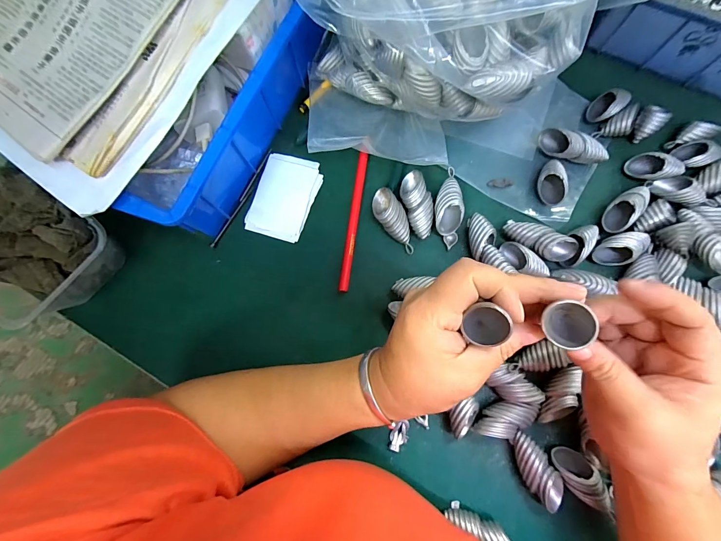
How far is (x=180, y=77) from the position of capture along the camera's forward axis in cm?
25.2

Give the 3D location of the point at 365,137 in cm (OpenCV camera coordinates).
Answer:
(0.5, -12.8, 32.0)

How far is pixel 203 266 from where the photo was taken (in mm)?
331

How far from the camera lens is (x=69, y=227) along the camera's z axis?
0.942 ft

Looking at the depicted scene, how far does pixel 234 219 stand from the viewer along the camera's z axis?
0.34 metres

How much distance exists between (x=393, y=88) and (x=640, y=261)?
0.912 ft

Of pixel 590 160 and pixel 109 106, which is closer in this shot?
pixel 109 106

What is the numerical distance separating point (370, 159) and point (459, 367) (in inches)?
9.48

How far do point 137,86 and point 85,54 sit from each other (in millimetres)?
46

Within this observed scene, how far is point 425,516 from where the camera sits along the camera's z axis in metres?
0.21

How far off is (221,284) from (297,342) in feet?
0.32

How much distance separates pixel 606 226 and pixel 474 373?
0.24 metres

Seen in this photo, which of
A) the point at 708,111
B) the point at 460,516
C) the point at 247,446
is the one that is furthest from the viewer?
the point at 708,111

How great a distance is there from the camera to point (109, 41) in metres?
0.25

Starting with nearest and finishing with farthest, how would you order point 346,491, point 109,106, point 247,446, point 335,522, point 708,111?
1. point 335,522
2. point 346,491
3. point 247,446
4. point 109,106
5. point 708,111

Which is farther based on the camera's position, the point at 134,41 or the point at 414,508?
the point at 134,41

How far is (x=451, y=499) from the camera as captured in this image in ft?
0.95

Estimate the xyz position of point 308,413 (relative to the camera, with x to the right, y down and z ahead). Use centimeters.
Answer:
(-3.6, 9.9, 23.0)

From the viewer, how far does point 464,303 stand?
6.83 inches

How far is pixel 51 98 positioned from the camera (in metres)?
0.24

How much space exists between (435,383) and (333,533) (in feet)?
0.30

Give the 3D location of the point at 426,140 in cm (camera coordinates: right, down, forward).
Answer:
(6.9, -13.4, 34.1)
